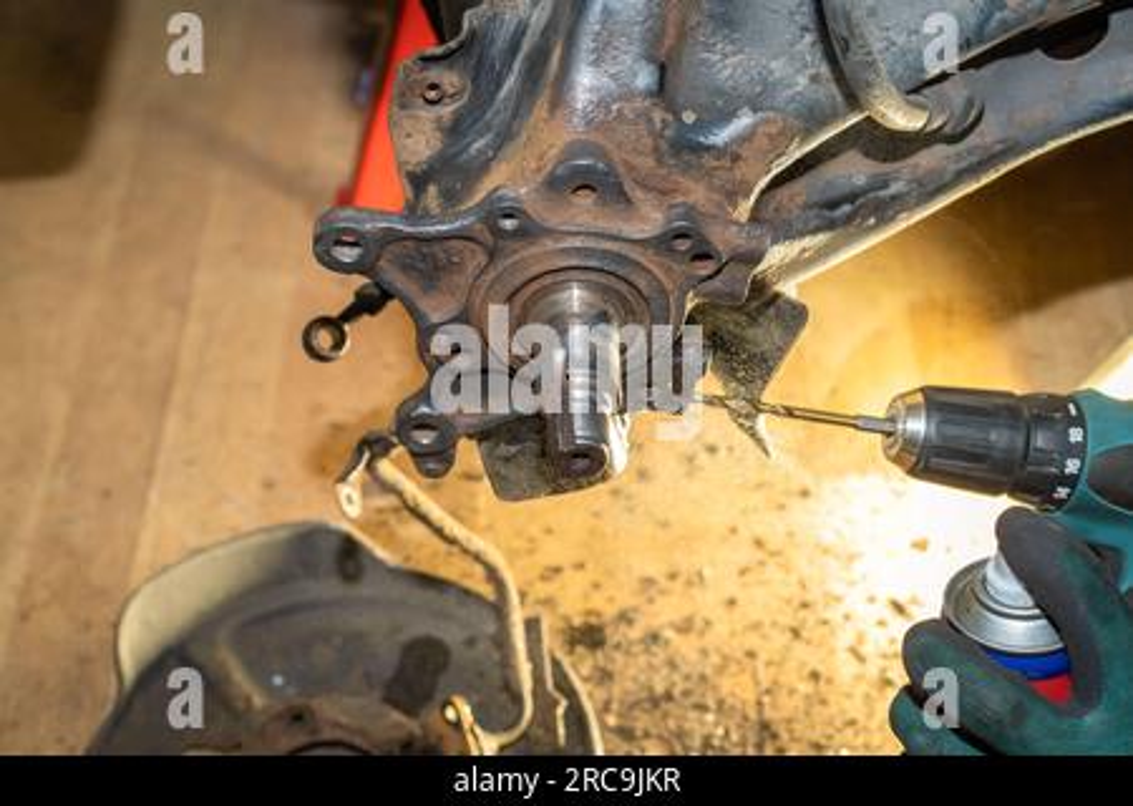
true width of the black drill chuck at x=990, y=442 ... 0.04 metres
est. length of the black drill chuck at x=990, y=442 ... 0.09 metres
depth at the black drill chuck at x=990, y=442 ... 0.82 metres
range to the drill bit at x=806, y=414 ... 0.90 metres
